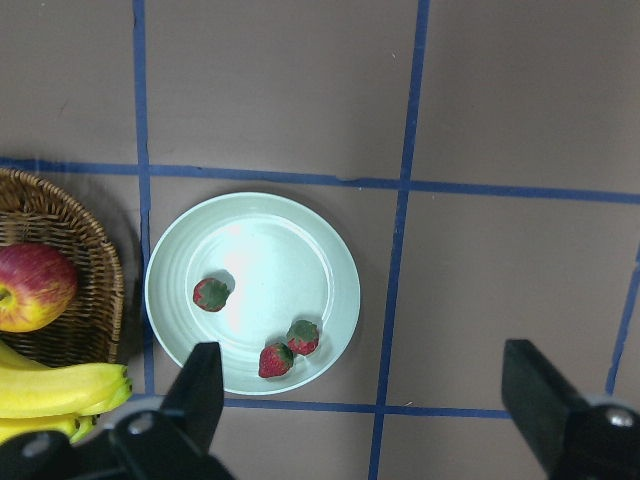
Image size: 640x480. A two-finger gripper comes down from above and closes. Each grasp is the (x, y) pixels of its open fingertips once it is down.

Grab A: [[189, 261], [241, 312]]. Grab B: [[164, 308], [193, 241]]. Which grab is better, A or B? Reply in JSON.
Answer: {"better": "A", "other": "misses"}

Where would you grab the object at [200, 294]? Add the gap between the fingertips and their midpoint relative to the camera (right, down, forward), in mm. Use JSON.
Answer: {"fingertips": [[190, 273], [239, 302]], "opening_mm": 53, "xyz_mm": [-106, 47, 442]}

